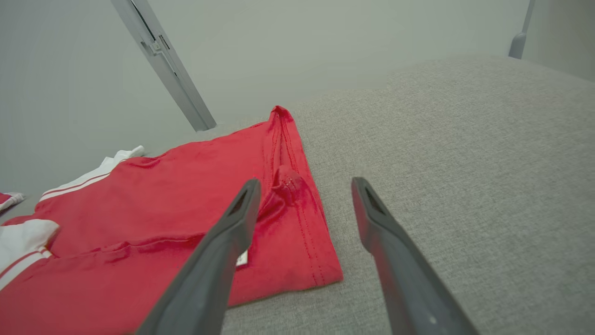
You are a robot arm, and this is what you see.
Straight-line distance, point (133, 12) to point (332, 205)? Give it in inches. Just about 25.6 inches.
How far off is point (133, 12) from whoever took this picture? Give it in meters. Roughly 0.512 meters.
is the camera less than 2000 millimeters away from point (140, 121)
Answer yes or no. Yes
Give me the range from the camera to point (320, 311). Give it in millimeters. The depth is 139 millimeters.
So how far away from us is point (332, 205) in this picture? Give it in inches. Roughly 7.5 inches.
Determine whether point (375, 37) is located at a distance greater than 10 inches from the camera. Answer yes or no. Yes
